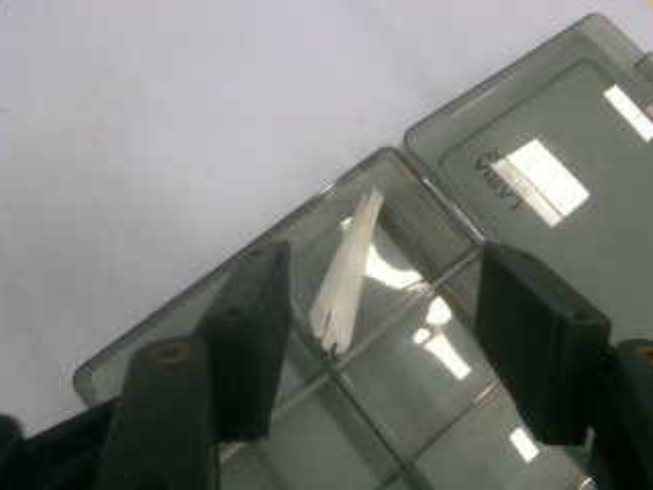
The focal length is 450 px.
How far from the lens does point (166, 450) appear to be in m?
0.050

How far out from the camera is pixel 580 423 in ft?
0.239

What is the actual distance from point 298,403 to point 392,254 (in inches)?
2.83

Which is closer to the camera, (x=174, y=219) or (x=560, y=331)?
(x=560, y=331)

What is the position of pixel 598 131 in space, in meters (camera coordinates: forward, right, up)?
(0.198, 0.125, 0.052)

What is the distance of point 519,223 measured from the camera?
18.8 centimetres

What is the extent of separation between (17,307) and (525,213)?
0.710 feet

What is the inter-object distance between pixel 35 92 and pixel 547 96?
23.5 cm

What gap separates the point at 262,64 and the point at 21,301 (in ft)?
0.481

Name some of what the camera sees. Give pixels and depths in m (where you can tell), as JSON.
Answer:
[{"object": "white clip", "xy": [345, 270], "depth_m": 0.163}, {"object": "box", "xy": [190, 315]}]

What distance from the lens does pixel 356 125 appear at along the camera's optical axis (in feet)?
0.672

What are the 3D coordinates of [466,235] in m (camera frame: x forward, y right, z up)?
(0.182, 0.058, 0.004)

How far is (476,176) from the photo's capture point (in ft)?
0.618

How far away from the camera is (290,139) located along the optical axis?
20.3 cm

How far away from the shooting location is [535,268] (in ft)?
0.285

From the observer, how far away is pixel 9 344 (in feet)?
0.597

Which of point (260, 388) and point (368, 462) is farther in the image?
point (368, 462)

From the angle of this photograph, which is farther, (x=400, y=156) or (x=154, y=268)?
(x=154, y=268)
